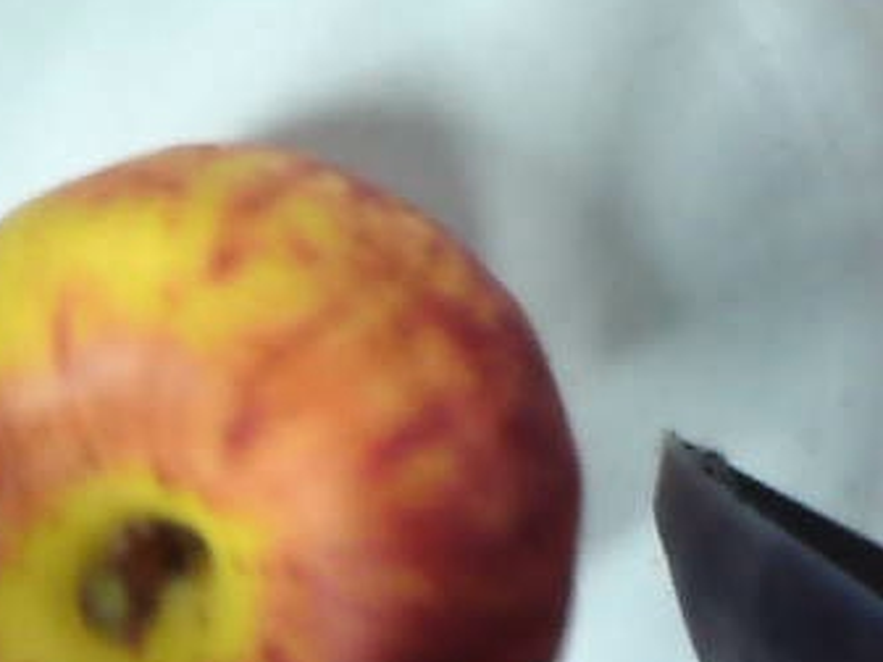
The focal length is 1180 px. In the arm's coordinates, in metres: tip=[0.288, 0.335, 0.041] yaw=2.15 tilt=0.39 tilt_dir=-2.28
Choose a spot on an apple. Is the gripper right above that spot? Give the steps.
Apple: at (206, 618)
Spot straight below the gripper: (274, 464)
Error right in the image ≈ -0.002 m
Error up in the image ≈ -0.006 m
Image right, in the arm's axes = (cos(yaw), sin(yaw)) = (cos(2.15), sin(2.15)) = (-0.547, 0.837)
Image up, in the arm's axes = (-sin(yaw), cos(yaw)) = (-0.837, -0.547)
Move = error right × image right + error up × image up = -0.002 × (-0.547, 0.837) + (-0.006) × (-0.837, -0.547) = (0.006, 0.002) m
New position = tip + move = (0.288, 0.335) + (0.006, 0.002) = (0.294, 0.337) m
Distance to move = √(0.006² + 0.002²) = 0.006 m
Lined up (within 0.02 m)? 0.006 < 0.02, so yes
